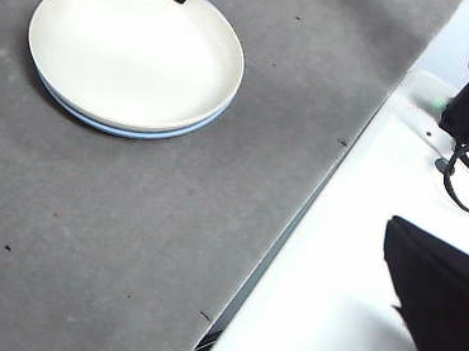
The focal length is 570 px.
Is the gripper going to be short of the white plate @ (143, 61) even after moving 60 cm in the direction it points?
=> No
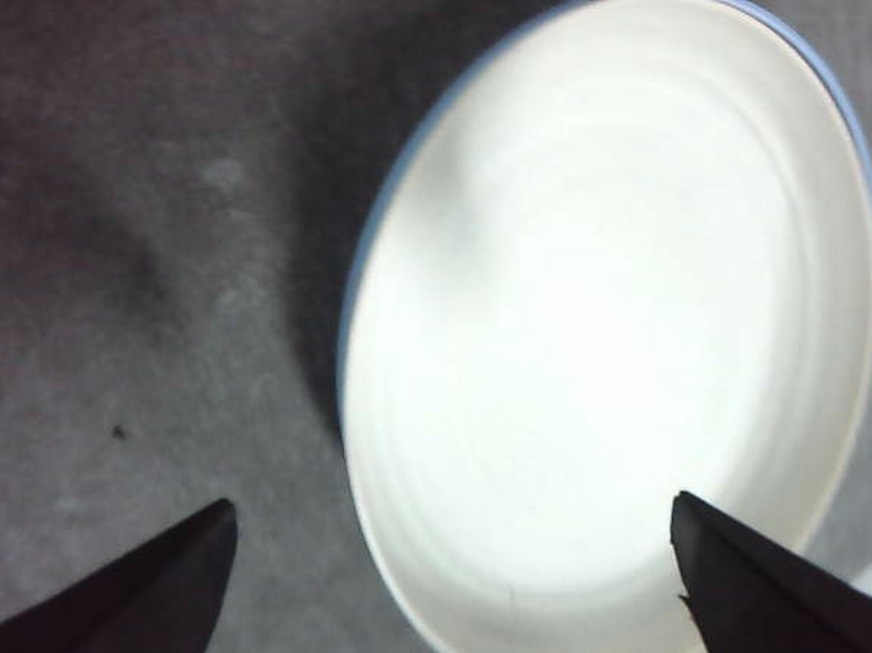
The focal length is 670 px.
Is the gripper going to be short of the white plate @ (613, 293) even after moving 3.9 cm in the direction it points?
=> Yes
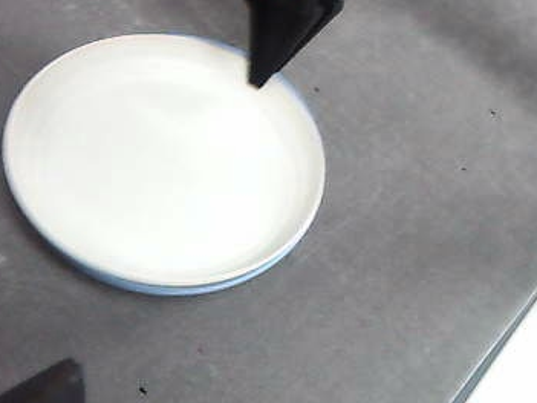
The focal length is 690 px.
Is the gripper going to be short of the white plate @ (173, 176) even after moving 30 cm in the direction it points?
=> Yes
